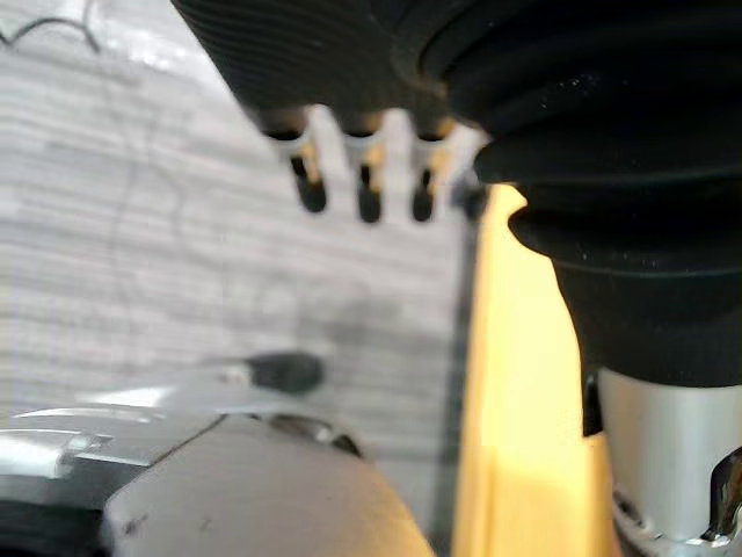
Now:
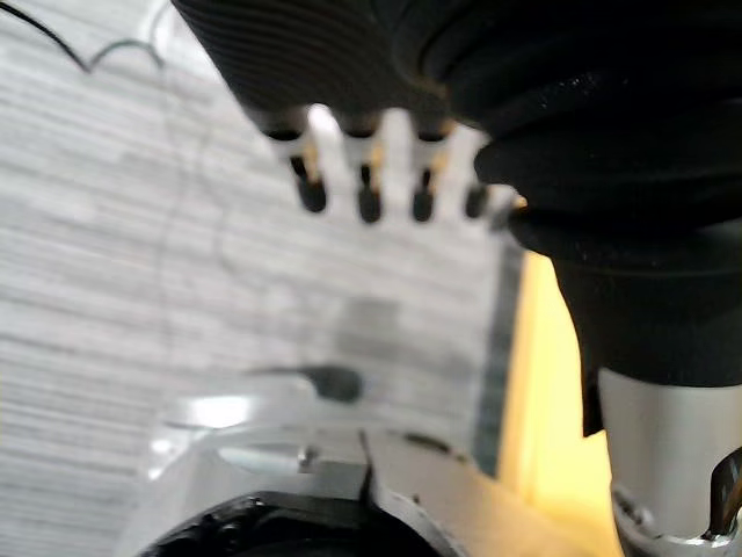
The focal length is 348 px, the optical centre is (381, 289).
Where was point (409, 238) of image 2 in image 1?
hidden
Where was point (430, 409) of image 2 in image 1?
[397, 389]
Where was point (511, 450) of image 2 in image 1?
[474, 421]
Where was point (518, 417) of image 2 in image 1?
[479, 386]
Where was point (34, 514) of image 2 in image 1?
out of view
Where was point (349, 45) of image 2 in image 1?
on the gripper
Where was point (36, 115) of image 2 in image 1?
out of view
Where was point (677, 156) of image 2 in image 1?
on the gripper
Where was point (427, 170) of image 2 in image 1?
on the gripper
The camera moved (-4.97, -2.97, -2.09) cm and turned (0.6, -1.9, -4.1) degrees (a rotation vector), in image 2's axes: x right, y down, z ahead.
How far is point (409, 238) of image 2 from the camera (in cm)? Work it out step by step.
Match in image 1: hidden, so can't triangulate
Estimated depth ≈ 65.0 cm
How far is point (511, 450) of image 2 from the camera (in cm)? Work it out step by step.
Match in image 1: (474, 421)
Lens distortion: small
Without the rotation = (474, 421) rotated by (-0.6, 1.9, 4.1) degrees = (477, 433)
Parallax in x = 477 - 511 = -34 px
Pixels from centre = 477 - 381 = 96 px
Depth = (focal length × move right - pixels from centre × move ahead) / parallax = (348 × (-4.97) - 96 × (-2.09)) / (-34) = (-1729.56 - (-200.64)) / (-34) = -1528.92 / (-34) = 45.0 cm
